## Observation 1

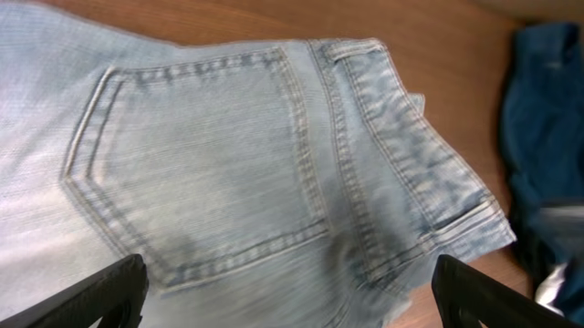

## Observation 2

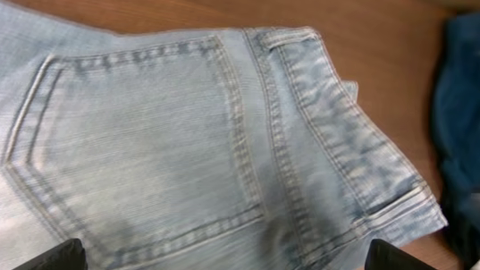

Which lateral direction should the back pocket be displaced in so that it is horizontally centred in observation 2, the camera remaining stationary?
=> Right
